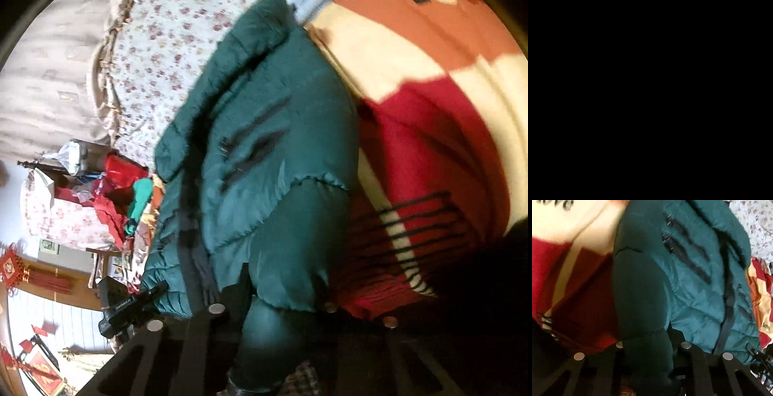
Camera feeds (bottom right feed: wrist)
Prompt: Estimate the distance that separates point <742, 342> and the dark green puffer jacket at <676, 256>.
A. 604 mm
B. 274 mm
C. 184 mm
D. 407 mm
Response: B

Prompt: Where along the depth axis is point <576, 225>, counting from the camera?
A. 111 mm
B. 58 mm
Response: A

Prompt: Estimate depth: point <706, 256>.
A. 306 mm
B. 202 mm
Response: B

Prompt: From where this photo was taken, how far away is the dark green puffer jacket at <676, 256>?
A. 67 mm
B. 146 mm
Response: B

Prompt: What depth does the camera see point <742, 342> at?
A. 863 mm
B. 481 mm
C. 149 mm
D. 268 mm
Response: D

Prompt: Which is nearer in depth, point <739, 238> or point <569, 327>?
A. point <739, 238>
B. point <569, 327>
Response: B

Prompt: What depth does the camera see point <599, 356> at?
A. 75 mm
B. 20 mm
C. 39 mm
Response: A

